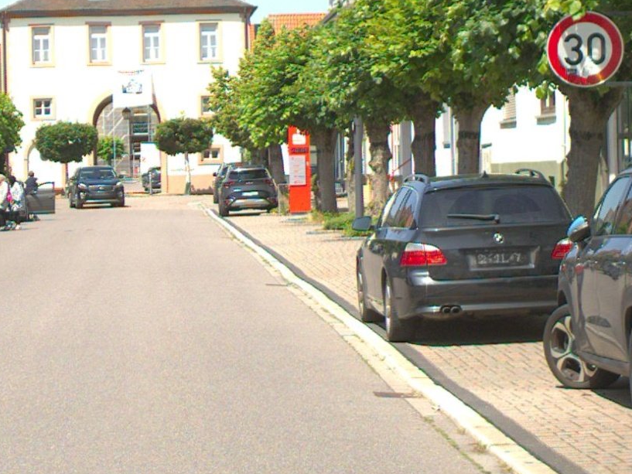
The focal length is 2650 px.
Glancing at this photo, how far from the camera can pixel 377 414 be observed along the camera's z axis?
18.0 m

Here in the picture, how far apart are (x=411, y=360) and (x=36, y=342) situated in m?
3.69

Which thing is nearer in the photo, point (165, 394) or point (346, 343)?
point (165, 394)

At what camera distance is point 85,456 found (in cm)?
1478

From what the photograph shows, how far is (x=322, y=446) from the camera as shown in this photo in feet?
51.7

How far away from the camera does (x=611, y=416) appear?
17336 millimetres

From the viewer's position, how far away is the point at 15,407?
706 inches

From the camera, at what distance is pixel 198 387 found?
1971 centimetres

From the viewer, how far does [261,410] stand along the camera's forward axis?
17.9 metres

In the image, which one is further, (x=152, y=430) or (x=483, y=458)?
(x=152, y=430)

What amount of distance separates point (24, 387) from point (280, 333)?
21.0ft

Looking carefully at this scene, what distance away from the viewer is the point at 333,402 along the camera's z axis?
18.8 metres

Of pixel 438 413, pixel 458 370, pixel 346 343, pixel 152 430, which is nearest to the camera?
pixel 152 430

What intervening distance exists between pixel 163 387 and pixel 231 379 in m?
1.06

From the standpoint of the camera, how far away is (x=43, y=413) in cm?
1746

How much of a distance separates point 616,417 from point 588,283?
2.03 m

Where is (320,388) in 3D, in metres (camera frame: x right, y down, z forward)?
(0.03, 1.13, 20.07)

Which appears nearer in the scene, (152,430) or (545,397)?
(152,430)

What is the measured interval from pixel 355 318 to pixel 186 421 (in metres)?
11.4

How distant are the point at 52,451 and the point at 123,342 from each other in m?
8.90

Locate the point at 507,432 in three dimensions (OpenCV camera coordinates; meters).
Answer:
(1.18, 1.20, 16.53)

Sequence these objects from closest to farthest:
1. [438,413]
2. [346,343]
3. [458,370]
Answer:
[438,413]
[458,370]
[346,343]

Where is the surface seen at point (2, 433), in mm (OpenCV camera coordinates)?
(-1906, 1192, 16094)
